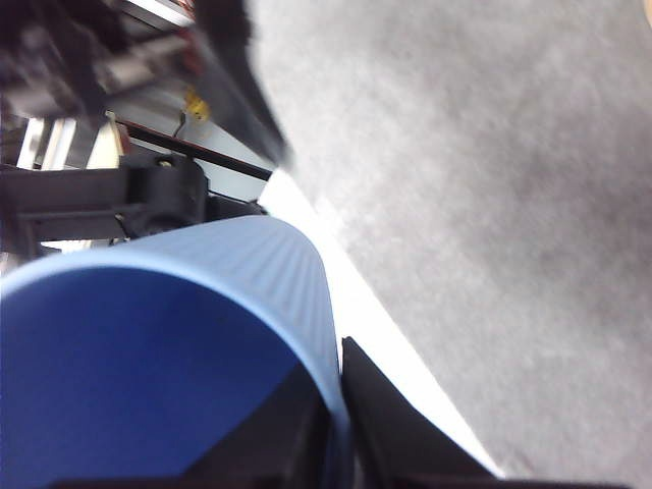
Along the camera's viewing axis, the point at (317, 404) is 0.09 meters out.
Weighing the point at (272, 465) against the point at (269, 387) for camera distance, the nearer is the point at (272, 465).
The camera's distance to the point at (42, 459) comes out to 0.11 meters.
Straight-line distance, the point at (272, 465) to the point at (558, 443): 0.21 meters.
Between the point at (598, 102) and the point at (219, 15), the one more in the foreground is the point at (219, 15).
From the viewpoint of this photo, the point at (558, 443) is 0.22 meters away.
